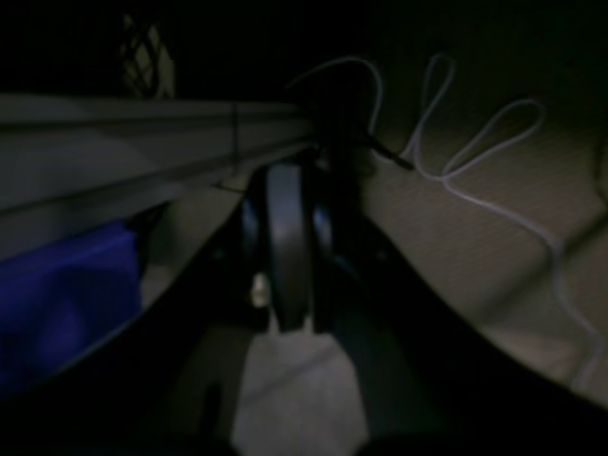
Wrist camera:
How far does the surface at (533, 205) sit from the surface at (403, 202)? roughly 9.4 centimetres
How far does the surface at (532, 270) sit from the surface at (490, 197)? roughly 6.8 centimetres
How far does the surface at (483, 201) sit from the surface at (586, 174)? roughly 6.9 centimetres
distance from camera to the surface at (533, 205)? roughly 29.0 centimetres
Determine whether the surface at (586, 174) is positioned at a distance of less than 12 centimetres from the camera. no
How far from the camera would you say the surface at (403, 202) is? roughly 31.3 centimetres
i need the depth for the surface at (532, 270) roughly 30.5 centimetres
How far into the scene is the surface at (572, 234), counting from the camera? roughly 29.0 centimetres
